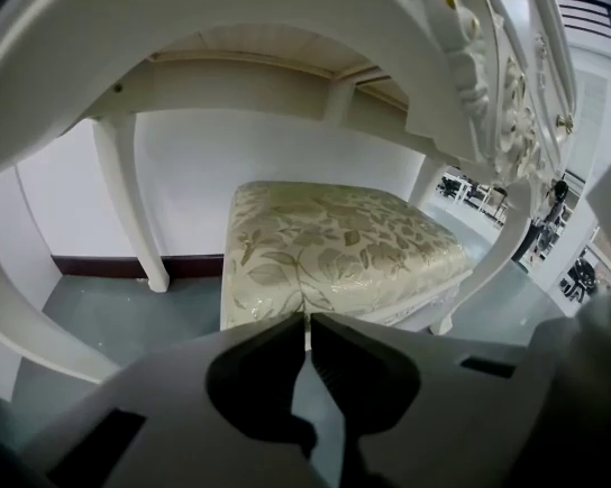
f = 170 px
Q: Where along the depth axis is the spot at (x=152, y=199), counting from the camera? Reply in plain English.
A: 370 mm.
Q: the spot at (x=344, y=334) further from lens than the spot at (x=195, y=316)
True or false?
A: False
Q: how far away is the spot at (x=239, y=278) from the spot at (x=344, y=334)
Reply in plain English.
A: roughly 78 mm
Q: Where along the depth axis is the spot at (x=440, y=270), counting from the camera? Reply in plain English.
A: The camera is 162 mm from the spot at (x=440, y=270).
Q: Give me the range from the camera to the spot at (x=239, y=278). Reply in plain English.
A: About 116 mm.
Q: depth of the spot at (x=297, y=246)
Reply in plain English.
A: 140 mm from the camera.
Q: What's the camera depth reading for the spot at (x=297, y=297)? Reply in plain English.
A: It's 116 mm away.
